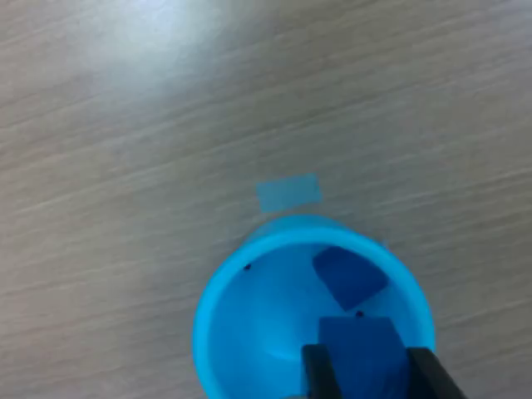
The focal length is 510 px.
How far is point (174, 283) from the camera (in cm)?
28.4
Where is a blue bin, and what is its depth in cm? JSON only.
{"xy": [264, 301], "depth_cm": 28.0}
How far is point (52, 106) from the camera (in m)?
0.269
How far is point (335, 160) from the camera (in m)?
0.270
